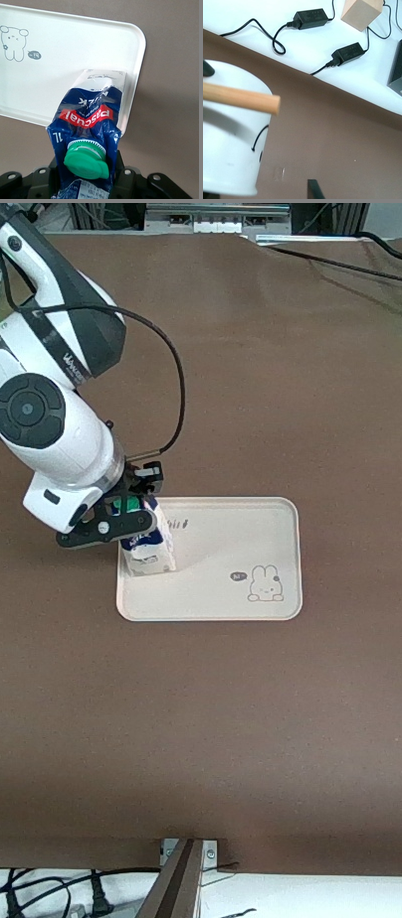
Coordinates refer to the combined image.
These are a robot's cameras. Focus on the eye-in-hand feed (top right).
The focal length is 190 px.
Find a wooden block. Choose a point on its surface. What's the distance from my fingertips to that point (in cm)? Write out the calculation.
Where the fingertips would meet: pixel (264, 187), depth ≈ 16.4 cm
Wooden block: pixel (361, 11), depth ≈ 64.0 cm
Ahead = object depth - fingertip depth = 64.0 - 16.4 = 47.6 cm
Right of the fingertips ≈ 30.3 cm
Down from the fingertips ≈ -41.9 cm
Distance = sqrt(ahead^2 + right^2 + down^2) = sqrt(47.6^2 + 30.3^2 + (-41.9)^2) = 70.3 cm
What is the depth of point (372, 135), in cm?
54.5
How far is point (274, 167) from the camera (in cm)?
42.1
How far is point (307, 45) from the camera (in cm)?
59.2
